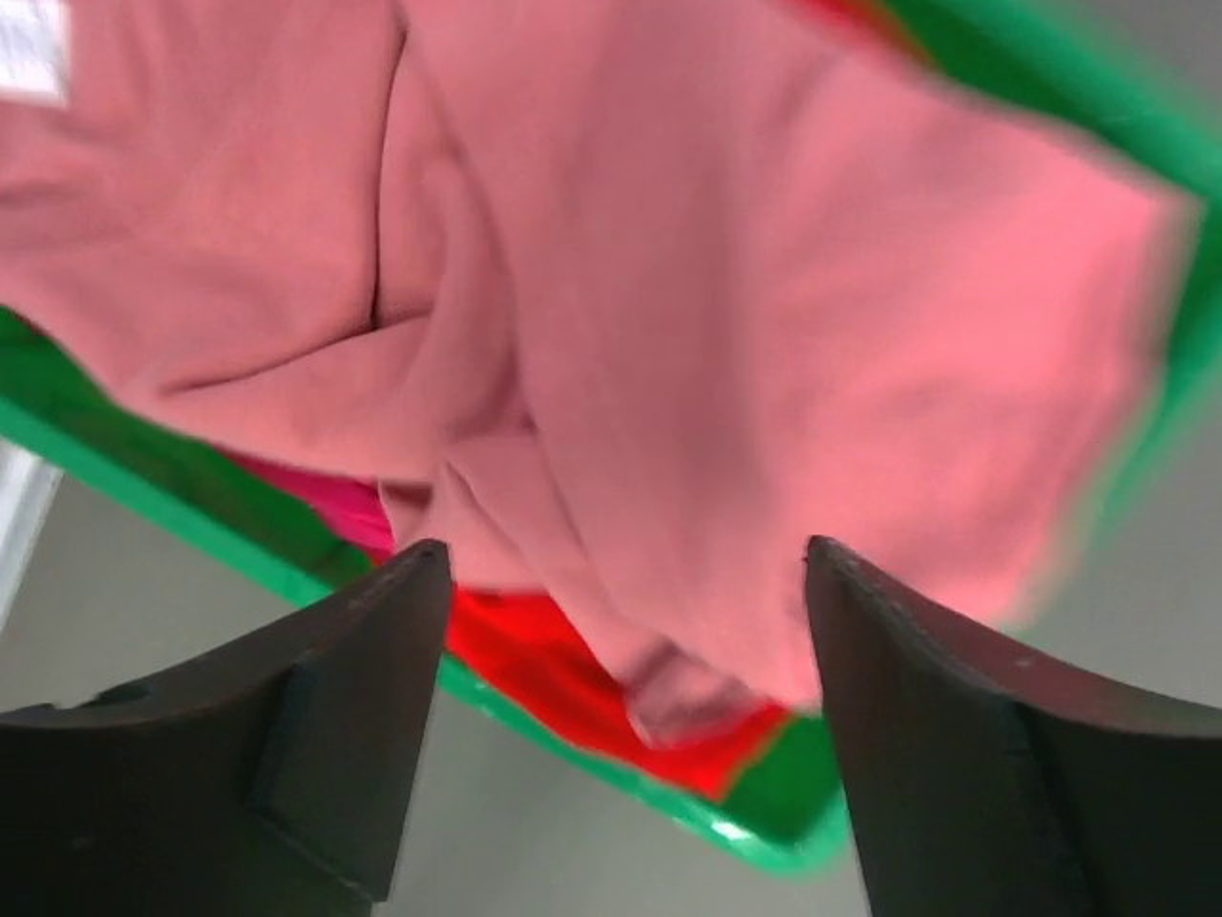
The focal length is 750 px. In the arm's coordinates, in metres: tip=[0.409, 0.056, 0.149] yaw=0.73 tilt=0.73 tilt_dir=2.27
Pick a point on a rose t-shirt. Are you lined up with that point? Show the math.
Rose t-shirt: pixel (728, 287)
Spot straight below the gripper: (624, 528)
Offset right in the picture: about 0.023 m
Offset up in the picture: about 0.054 m
Picture right, in the arm's axes = (cos(yaw), sin(yaw)) = (cos(0.73), sin(0.73)) = (0.745, 0.667)
Picture up, in the arm's axes = (-sin(yaw), cos(yaw)) = (-0.667, 0.745)
Move = offset right * picture right + offset up * picture up = 0.023 * (0.745, 0.667) + 0.054 * (-0.667, 0.745) = (-0.019, 0.056) m
Target = tip + move = (0.409, 0.056) + (-0.019, 0.056) = (0.390, 0.112) m
Distance to move = sqrt((-0.019)^2 + 0.056^2) = 0.059 m
Lined up (within 0.02 m)? 0.059 >= 0.02, so no
